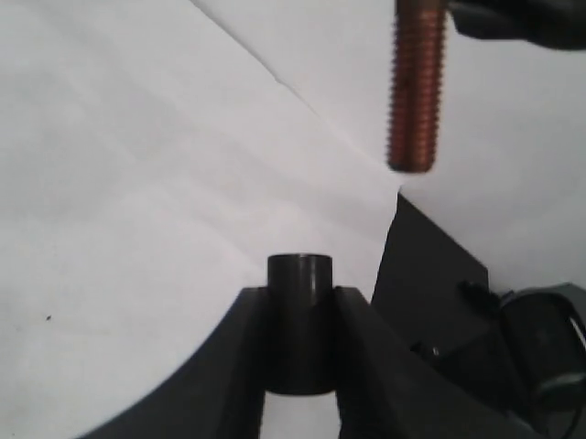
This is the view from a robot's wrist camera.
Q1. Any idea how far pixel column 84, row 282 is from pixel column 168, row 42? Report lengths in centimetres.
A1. About 40.9 centimetres.

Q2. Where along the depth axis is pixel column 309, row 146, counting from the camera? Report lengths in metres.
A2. About 0.687 metres.

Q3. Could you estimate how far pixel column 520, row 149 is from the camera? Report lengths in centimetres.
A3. About 65.1 centimetres.

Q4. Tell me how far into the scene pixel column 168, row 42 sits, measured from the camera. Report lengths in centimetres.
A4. About 65.0 centimetres.

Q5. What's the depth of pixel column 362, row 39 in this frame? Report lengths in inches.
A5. About 26.5 inches.

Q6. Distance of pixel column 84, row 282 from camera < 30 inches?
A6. Yes.

